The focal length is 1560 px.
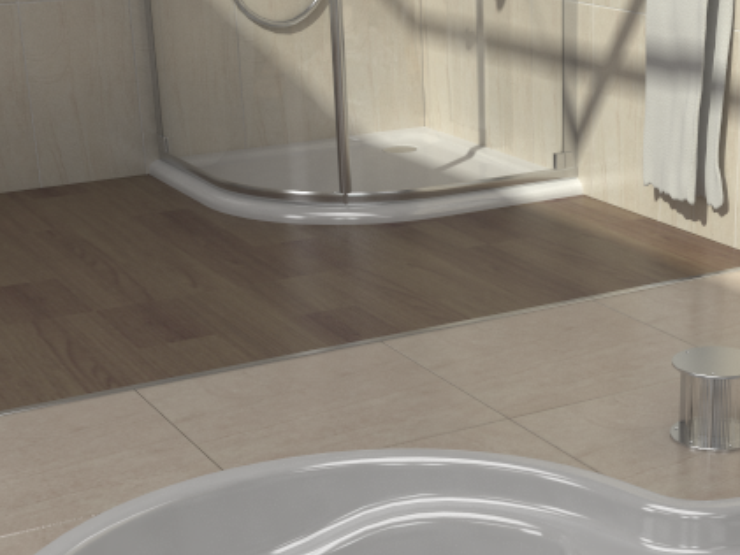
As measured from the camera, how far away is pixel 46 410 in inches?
110

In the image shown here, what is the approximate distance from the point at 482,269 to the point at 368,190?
0.55 m

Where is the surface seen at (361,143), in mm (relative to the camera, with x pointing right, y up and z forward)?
(-19, 333, 3965)

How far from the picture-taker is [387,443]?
102 inches

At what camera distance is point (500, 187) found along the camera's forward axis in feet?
13.5

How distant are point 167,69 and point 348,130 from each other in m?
0.71

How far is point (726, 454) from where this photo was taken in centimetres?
247

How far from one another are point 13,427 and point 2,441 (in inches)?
2.5

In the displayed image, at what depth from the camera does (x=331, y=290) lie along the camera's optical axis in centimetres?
344

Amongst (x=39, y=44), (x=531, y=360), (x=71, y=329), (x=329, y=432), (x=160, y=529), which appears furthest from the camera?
(x=39, y=44)

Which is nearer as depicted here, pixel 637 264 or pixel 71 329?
pixel 71 329

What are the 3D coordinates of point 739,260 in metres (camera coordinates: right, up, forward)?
(0.85, 0.04, 3.54)

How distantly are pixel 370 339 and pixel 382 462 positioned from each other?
2.11 feet

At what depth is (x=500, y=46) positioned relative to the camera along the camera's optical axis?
4018 millimetres

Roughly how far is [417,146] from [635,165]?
0.56 meters

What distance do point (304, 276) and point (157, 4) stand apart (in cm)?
120

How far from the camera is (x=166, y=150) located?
179 inches

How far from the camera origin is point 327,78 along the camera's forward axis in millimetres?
3926

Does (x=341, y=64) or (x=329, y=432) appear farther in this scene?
(x=341, y=64)

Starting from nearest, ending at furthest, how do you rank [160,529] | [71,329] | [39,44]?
[160,529] < [71,329] < [39,44]

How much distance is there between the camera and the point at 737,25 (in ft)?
11.5

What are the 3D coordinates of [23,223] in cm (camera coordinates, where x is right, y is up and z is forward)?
(-88, 13, 410)

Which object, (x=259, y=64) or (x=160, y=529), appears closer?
(x=160, y=529)
